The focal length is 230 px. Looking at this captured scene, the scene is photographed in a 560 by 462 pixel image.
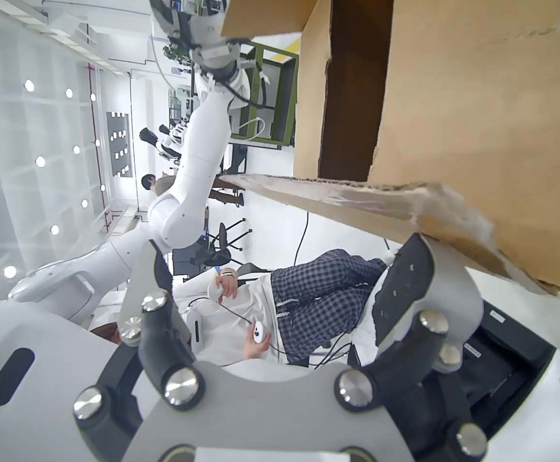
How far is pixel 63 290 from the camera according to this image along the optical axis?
0.395m

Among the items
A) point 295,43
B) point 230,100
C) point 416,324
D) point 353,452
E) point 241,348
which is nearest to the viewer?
point 353,452

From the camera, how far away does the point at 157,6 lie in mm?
238

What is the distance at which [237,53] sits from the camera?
0.321 meters

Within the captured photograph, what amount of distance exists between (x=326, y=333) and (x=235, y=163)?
2.832 meters

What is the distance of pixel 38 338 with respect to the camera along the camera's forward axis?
0.860ft

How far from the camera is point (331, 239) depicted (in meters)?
1.575

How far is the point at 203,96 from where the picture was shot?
41.9 cm

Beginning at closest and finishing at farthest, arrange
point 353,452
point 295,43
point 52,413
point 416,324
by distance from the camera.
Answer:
1. point 353,452
2. point 416,324
3. point 52,413
4. point 295,43

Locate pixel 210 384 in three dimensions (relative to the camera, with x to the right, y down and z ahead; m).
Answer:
(-0.019, 0.041, 0.060)

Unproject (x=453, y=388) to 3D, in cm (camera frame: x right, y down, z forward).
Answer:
(5.6, 5.1, 7.0)

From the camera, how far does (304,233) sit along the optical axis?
190.5 centimetres

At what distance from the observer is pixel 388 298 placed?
92mm

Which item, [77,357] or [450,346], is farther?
[77,357]

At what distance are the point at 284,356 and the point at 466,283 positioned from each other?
92.7 cm

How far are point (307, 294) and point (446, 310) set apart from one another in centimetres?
85.0

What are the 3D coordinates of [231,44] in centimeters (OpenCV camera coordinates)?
(-6.9, -25.8, 30.0)

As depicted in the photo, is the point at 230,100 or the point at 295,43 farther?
the point at 295,43

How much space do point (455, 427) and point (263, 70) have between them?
6.652ft

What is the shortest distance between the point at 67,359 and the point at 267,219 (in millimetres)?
2466

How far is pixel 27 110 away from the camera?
3.665 meters

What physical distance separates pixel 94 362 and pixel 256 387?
352 mm
